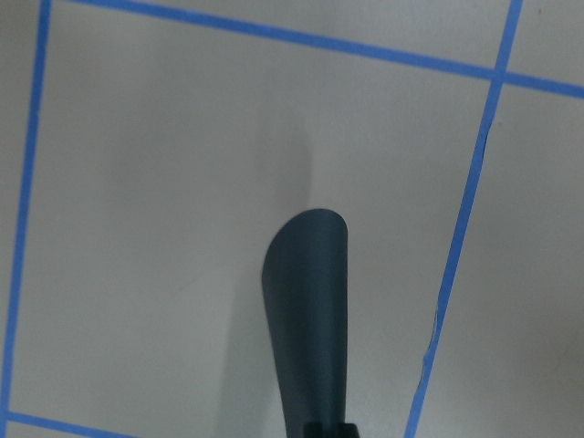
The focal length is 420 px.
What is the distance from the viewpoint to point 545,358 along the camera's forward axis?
0.391 meters

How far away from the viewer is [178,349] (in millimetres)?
402

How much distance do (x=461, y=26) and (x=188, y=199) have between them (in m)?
0.279

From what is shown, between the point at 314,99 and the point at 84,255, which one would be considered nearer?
the point at 314,99

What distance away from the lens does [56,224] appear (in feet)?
1.281

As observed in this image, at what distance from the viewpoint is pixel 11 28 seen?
14.48 inches

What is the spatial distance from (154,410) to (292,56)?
35.8cm

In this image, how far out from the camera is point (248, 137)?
0.372 metres

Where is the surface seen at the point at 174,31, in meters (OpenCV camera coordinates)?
(-0.101, -0.161, 0.363)

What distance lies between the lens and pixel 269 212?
38.1 cm

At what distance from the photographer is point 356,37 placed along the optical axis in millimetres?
358

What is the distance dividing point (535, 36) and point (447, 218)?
169mm

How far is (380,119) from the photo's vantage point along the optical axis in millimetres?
367

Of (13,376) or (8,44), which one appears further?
(13,376)

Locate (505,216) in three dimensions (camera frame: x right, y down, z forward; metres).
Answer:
(0.190, -0.001, 0.375)

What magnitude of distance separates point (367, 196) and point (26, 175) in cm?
31.2

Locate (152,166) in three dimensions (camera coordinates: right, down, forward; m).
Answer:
(-0.126, -0.046, 0.379)

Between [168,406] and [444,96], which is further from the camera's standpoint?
[168,406]

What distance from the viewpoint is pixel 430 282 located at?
1.261 ft

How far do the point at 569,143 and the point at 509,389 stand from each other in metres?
0.231

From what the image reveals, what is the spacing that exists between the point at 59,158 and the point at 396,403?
387mm
